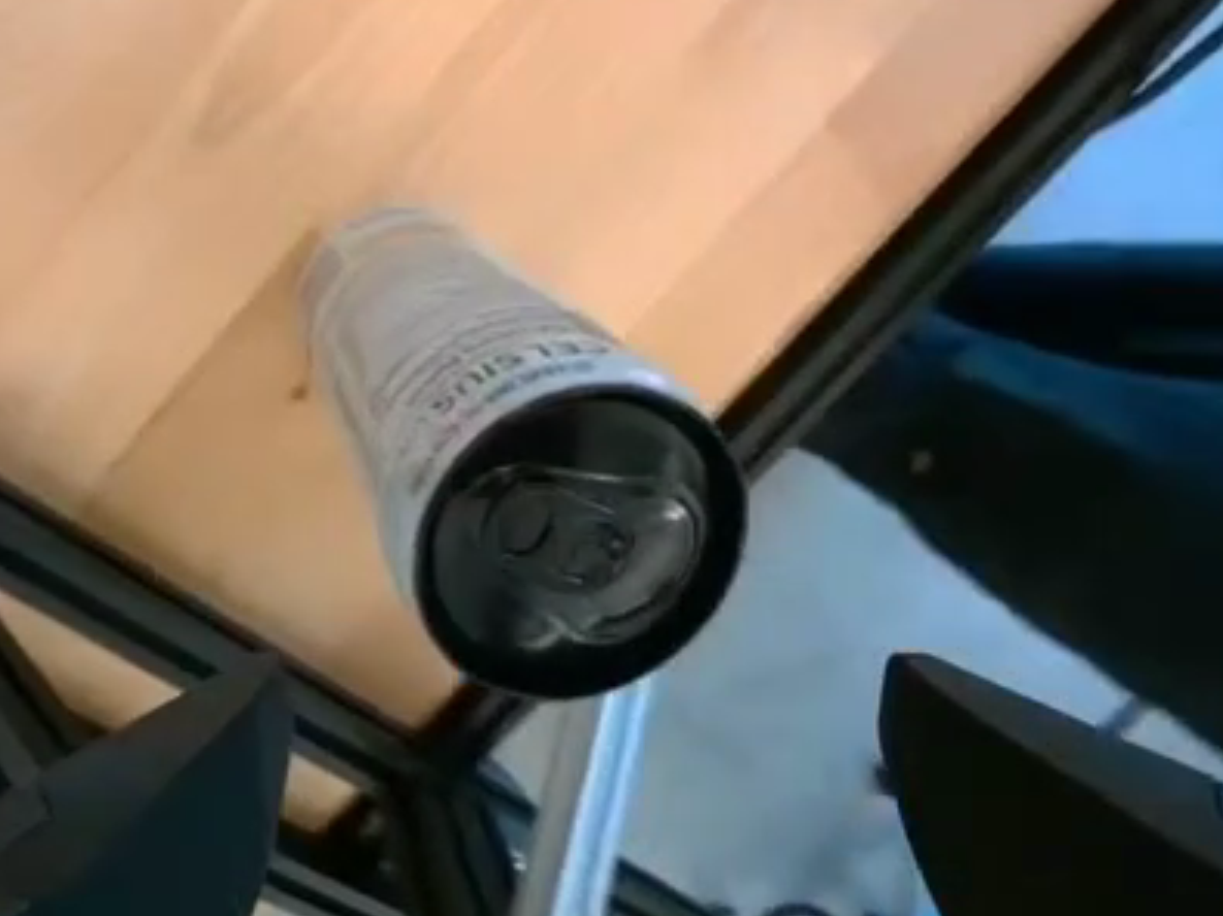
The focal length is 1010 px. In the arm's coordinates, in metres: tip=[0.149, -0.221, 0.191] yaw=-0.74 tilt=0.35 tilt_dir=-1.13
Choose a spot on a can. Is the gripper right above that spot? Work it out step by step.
Can: pixel (549, 465)
Where the gripper would land: (448, 505)
Gap right in the picture ≈ 0.015 m
Gap up in the picture ≈ 0.004 m
Picture right, in the arm's axes = (cos(yaw), sin(yaw)) = (cos(-0.74), sin(-0.74)) = (0.738, -0.674)
Picture up, in the arm's axes = (-sin(yaw), cos(yaw)) = (0.674, 0.738)
Move = gap right · picture right + gap up · picture up = 0.015 · (0.738, -0.674) + 0.004 · (0.674, 0.738) = (0.014, -0.007) m
New position = tip + move = (0.149, -0.221) + (0.014, -0.007) = (0.163, -0.228) m
Distance to move = √(0.014² + (-0.007)²) = 0.016 m
Lined up (within 0.02 m)? 0.016 < 0.02, so yes
